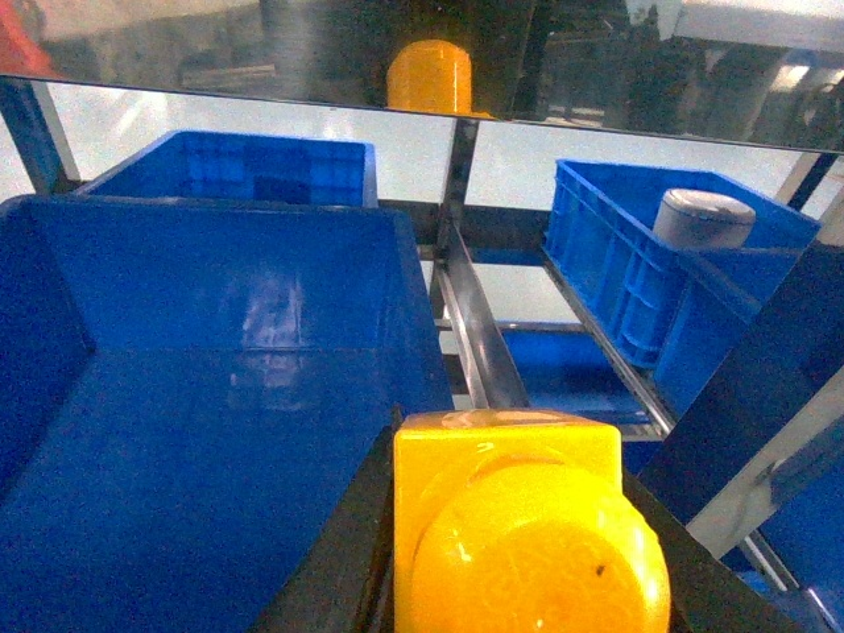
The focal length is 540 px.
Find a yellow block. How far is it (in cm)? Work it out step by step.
Position in the image: (514, 529)
Endpoints: (394, 521), (645, 521)
Size in pixels = 645 − 394 = 251 px
Physical size ≈ 3.0 cm
Depth = focal length × physical size ÷ size in pixels = 540 × 3.0 ÷ 251 = 6.5 cm
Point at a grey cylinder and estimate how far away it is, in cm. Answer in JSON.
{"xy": [706, 218], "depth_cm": 82.5}
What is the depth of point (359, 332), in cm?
60.3
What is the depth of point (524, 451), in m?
0.070
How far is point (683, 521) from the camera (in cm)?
24.3
